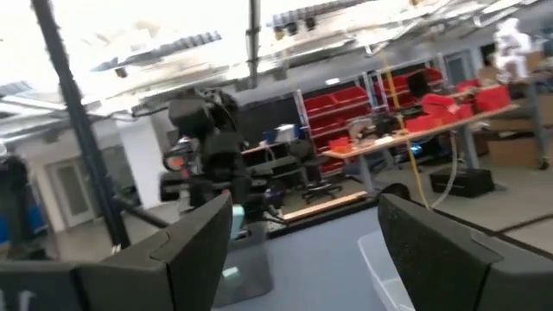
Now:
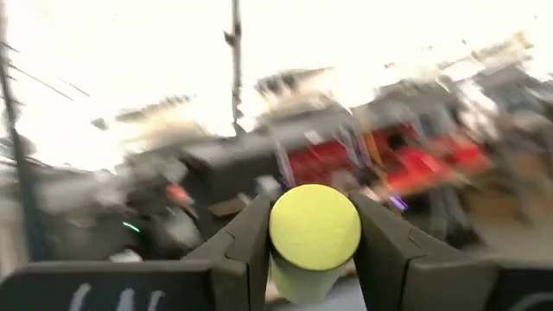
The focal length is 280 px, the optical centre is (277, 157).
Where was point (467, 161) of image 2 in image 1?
[488, 103]
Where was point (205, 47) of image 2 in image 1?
out of view
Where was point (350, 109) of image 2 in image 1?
[369, 46]
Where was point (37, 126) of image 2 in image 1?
hidden
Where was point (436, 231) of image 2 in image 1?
[446, 175]
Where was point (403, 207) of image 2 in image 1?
[417, 149]
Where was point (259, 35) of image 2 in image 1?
out of view
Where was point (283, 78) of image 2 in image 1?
[300, 14]
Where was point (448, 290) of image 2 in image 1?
on the gripper
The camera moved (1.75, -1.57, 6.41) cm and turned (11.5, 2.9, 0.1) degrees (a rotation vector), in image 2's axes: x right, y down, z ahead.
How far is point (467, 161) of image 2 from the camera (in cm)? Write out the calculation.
In image 1: (488, 103)
Lens distortion: small
Corrected for the turn = (488, 103) rotated by (-11.5, -2.9, -0.1) degrees = (463, 160)
Parallax in x = 463 - 467 = -4 px, too small to triangulate
Estimated depth ≈ 264.0 cm
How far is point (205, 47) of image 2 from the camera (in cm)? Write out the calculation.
In image 1: out of view, so can't triangulate
Estimated depth ≈ 319.2 cm
